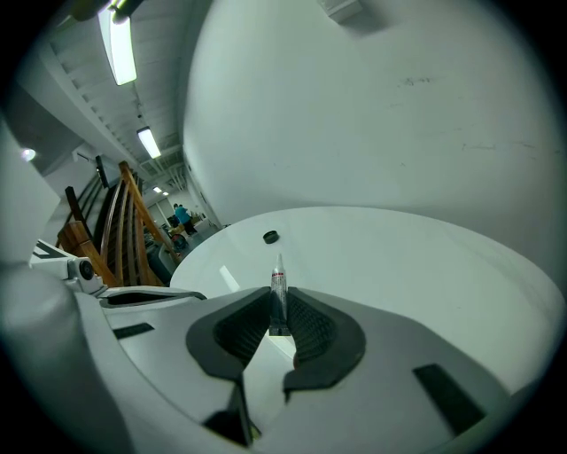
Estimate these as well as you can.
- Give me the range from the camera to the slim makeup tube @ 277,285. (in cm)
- Close to 11.4cm.
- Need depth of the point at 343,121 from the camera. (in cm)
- Maybe 30.1cm.
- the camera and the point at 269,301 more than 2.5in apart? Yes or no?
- Yes
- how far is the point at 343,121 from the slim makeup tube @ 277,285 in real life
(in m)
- Approximately 0.425m.
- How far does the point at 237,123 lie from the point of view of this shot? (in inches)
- It's 24.8in away.
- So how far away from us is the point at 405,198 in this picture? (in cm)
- About 28.5cm.
